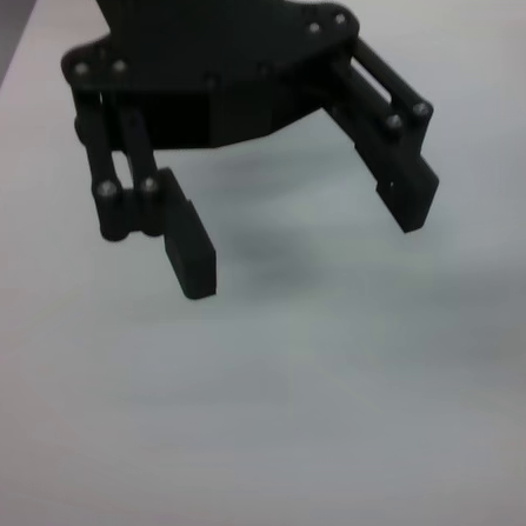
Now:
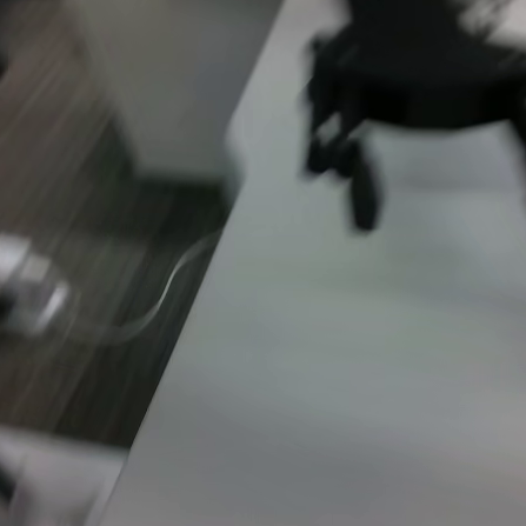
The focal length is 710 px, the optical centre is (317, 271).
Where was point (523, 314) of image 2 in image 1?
[357, 309]
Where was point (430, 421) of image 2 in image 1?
[262, 474]
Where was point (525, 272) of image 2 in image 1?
[352, 258]
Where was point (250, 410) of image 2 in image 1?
[20, 517]
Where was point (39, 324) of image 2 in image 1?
out of view
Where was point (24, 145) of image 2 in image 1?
out of view
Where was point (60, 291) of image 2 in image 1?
out of view
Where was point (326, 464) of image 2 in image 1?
out of view
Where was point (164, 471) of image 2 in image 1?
out of view
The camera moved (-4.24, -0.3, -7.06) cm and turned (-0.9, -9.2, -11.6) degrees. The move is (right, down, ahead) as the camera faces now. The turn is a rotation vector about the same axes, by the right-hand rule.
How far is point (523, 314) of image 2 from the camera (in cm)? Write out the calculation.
Match in image 1: (357, 309)
Lens distortion: small
With the camera's turn undone = (357, 309) rotated by (0.9, 9.2, 11.6) degrees = (465, 318)
Parallax in x = 465 - 523 = -58 px
Pixels from centre = 465 - 317 = 148 px
Depth = (focal length * move right - pixels from centre * move ahead) / parallax = (710 * (-4.24) - 148 * (-7.06)) / (-58) = (-3010.4 - (-1044.88)) / (-58) = -1965.52 / (-58) = 33.9 cm
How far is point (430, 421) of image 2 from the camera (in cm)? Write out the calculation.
Match in image 1: (262, 474)
Lens distortion: small
With the camera's turn undone = (262, 474) rotated by (0.9, 9.2, 11.6) degrees = (337, 458)
Parallax in x = 337 - 430 = -93 px
Pixels from centre = 337 - 317 = 20 px
Depth = (focal length * move right - pixels from centre * move ahead) / parallax = (710 * (-4.24) - 20 * (-7.06)) / (-93) = (-3010.4 - (-141.2)) / (-93) = -2869.2 / (-93) = 30.9 cm
